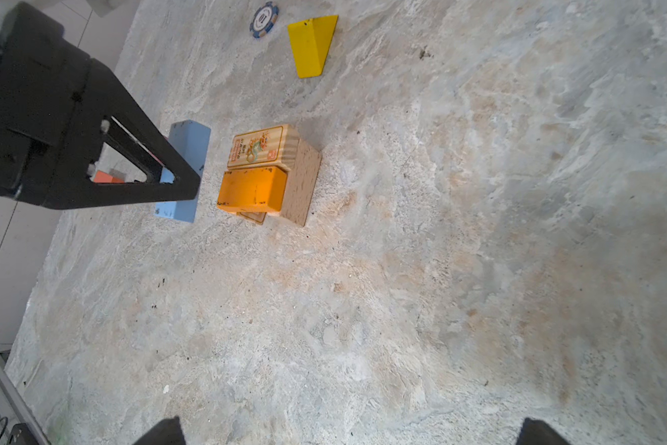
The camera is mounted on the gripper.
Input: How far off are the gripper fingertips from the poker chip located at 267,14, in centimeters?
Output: 41.4 centimeters
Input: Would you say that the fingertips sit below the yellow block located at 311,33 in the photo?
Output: yes
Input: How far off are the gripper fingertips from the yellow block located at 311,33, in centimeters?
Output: 30.0 centimeters
